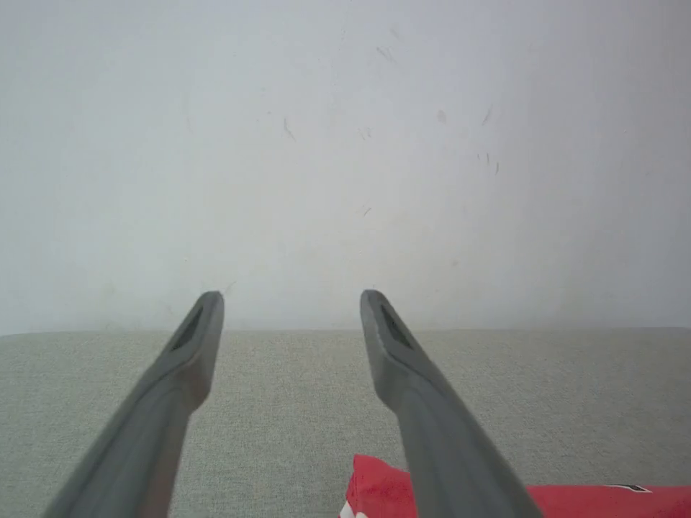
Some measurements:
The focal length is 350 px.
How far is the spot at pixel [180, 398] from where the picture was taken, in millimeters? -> The depth of the spot at pixel [180, 398] is 68 mm.
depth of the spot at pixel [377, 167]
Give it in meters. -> The spot at pixel [377, 167] appears at a camera distance of 0.482 m.
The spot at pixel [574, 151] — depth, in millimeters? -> The camera is separated from the spot at pixel [574, 151] by 525 mm.
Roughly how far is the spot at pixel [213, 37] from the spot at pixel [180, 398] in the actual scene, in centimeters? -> The vector from the spot at pixel [213, 37] to the spot at pixel [180, 398] has a length of 43.8 cm.
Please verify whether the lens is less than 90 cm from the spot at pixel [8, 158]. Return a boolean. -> true
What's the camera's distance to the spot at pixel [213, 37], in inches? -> The depth of the spot at pixel [213, 37] is 15.0 in.
